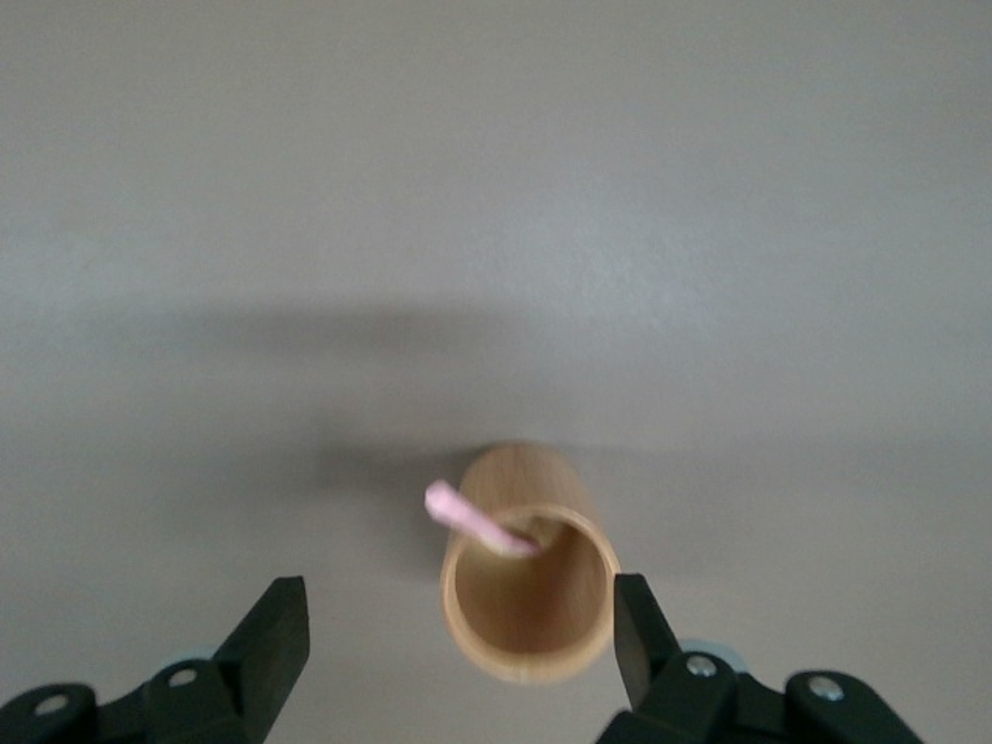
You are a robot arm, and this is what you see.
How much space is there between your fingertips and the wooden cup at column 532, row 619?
approx. 162 mm
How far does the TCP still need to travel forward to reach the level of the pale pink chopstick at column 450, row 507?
approx. 99 mm
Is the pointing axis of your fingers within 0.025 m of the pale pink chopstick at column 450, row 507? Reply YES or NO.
YES
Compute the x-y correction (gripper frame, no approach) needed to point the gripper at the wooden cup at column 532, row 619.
right: 29 mm / down: 83 mm
